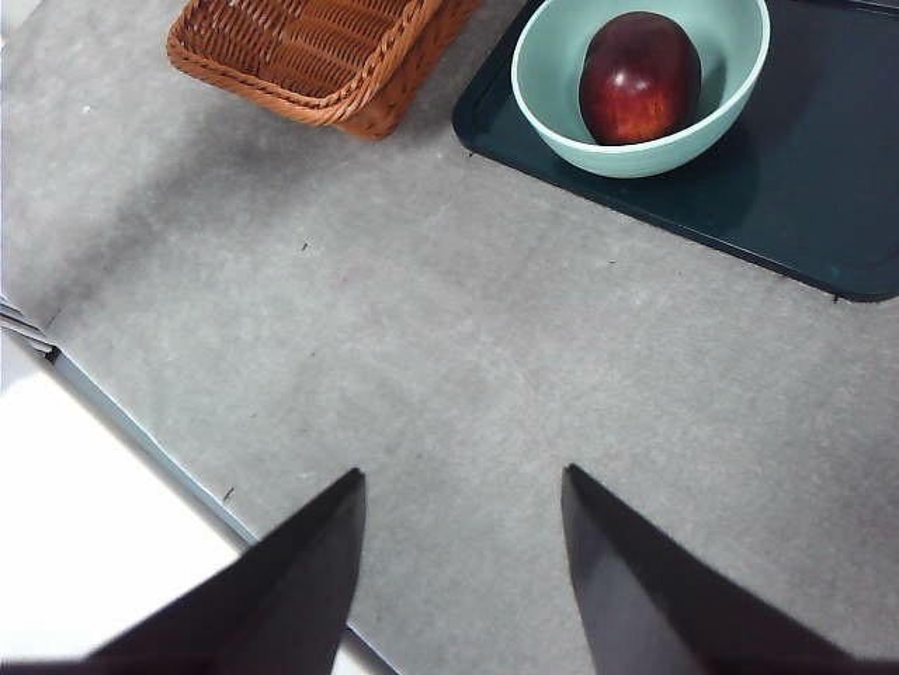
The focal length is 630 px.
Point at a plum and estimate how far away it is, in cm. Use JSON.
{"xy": [639, 76], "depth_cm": 29.7}
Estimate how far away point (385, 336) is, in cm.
36.4
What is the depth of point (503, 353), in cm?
33.5
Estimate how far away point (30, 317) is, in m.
0.48
